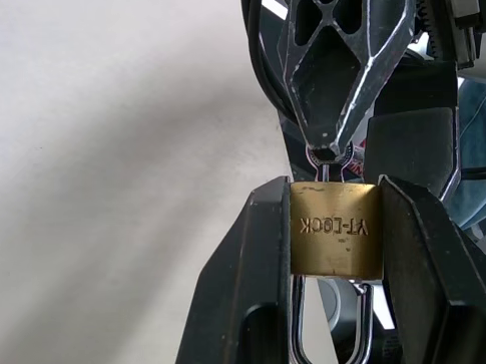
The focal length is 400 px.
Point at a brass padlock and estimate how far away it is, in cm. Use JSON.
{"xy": [335, 216], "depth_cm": 9.4}
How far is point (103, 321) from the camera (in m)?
0.209
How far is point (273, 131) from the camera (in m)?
0.409
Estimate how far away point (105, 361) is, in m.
0.198
